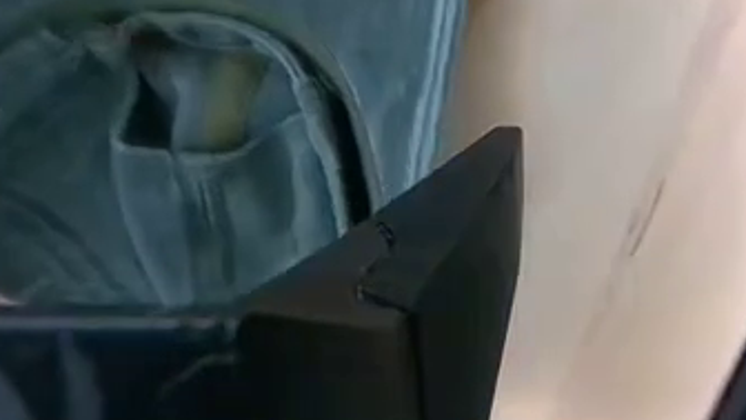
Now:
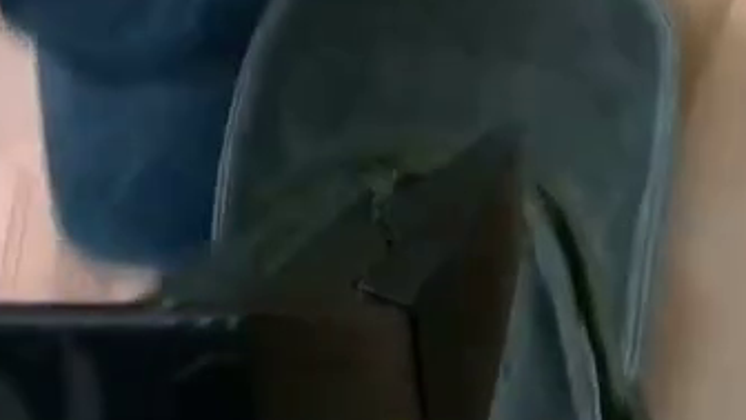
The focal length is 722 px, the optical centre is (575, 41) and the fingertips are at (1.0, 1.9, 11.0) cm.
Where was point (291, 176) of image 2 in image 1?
out of view
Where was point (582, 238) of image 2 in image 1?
[355, 128]
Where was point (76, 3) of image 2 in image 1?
out of view
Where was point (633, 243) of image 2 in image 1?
[409, 151]
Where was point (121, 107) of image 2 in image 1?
out of view
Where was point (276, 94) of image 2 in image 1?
out of view
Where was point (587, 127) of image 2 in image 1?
out of view
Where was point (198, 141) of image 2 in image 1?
out of view
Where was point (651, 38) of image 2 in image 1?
out of view
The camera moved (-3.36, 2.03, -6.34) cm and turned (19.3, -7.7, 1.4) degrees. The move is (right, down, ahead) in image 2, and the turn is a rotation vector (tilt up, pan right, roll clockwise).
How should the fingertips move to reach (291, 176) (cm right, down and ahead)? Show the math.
Same point in image 1: out of view, so can't triangulate
Depth by eye ~ 27.4 cm
Right of the camera = (x - centre x) * depth / focal length = (291 - 575) * 27.4 / 722 = -10.8 cm
Down from the camera = (y - centre y) * depth / focal length = (176 - 41) * 27.4 / 722 = 5.1 cm
Offset = (right, down, depth) - fingertips = (-10.8, 5.1, 27.4) - (1.0, 1.9, 11.0) = (-11.8, 3.2, 16.4) cm
Between the fingers? no
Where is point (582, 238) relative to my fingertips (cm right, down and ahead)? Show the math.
Same point in image 1: (355, 128)
Lens distortion: small
With the camera's turn undone = (355, 128) rotated by (-19.3, 7.7, -1.4) degrees = (447, 393)
Parallax in y = 393 - 238 = 155 px
Pixels from centre = 393 - 41 = 352 px
Depth = (focal length * move down - pixels from centre * move ahead) / parallax = (722 * 2.03 - 352 * (-6.34)) / 155 = (1465.66 - (-2231.68)) / 155 = 3697.34 / 155 = 23.9 cm
Right of the camera = (x - centre x) * depth / focal length = (582 - 575) * 23.9 / 722 = 0.2 cm
Down from the camera = (y - centre y) * depth / focal length = (238 - 41) * 23.9 / 722 = 6.5 cm
Offset = (right, down, depth) - fingertips = (0.2, 6.5, 23.9) - (1.0, 1.9, 11.0) = (-0.8, 4.6, 12.9) cm
Between the fingers? no
